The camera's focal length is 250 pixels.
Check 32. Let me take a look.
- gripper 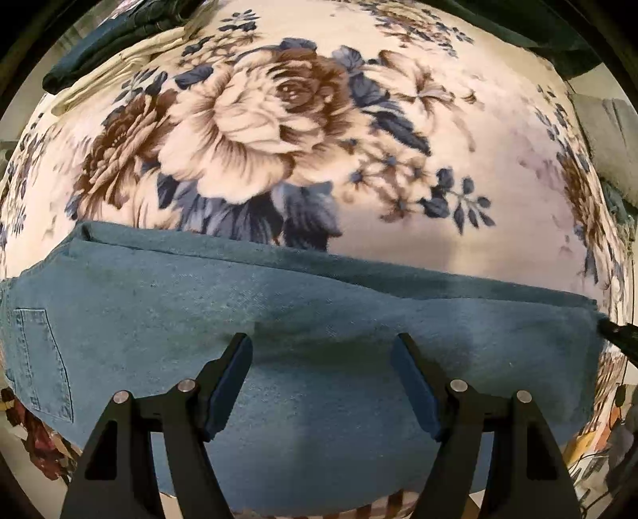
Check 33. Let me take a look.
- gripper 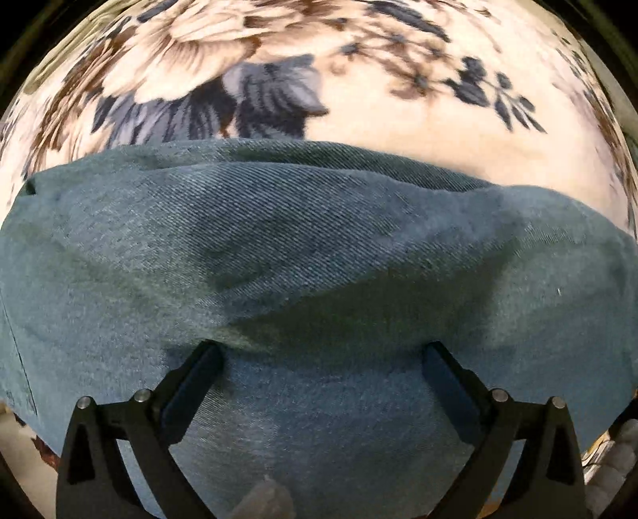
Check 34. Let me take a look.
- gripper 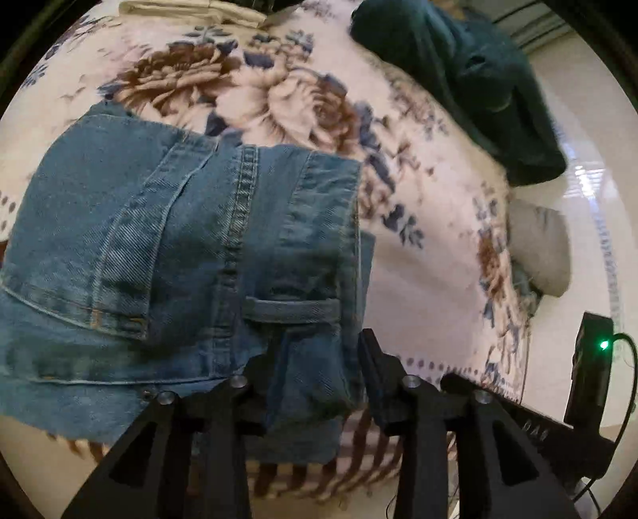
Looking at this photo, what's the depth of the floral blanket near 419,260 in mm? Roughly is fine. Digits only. 306
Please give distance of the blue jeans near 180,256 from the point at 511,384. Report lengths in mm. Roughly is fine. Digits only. 738
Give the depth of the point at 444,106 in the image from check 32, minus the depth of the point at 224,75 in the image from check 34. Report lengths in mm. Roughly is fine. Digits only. -39
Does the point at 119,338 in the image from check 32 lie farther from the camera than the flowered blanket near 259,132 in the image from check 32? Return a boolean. False
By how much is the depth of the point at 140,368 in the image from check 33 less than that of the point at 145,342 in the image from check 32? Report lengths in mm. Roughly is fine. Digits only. 40
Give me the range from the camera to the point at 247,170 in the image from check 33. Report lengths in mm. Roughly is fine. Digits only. 78
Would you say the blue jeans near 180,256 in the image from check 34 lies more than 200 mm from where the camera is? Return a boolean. False
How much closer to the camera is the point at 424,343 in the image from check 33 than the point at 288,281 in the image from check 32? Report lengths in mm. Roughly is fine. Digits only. 45
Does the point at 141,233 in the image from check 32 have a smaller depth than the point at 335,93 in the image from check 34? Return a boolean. True
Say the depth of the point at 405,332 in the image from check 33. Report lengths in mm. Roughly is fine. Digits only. 96
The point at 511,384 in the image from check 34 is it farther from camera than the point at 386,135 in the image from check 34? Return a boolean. True
